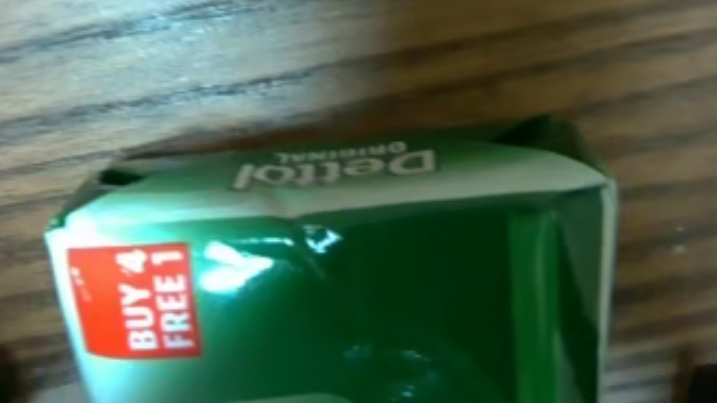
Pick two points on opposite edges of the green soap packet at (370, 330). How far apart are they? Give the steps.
Physical size ≈ 5.3 cm
Edges: (68, 330), (609, 330)
Size in the image = 609 - 68 = 541 px
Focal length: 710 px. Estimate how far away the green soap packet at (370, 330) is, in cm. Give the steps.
Distance from the camera = focal length · physical size / size in the image = 710 · 5.3 / 541 = 7.0 cm
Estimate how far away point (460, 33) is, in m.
0.08
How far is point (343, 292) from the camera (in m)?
0.07
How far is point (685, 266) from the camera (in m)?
0.09
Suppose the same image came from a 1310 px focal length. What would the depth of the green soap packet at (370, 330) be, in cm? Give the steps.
Distance from the camera = focal length · physical size / size in the image = 1310 · 5.3 / 541 = 12.8 cm
